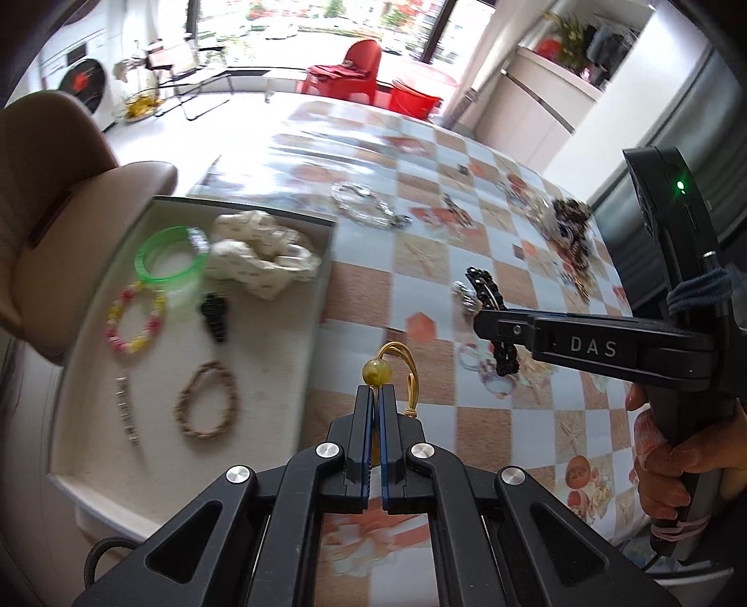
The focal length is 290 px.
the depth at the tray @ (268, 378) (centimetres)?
20.7 cm or so.
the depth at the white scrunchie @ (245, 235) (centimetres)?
21.6 cm or so.
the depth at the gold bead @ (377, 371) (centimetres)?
12.7 cm or so.
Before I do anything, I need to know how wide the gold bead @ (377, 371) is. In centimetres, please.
Somewhere near 1.4 cm.
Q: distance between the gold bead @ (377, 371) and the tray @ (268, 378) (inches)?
They're about 4.6 in apart.
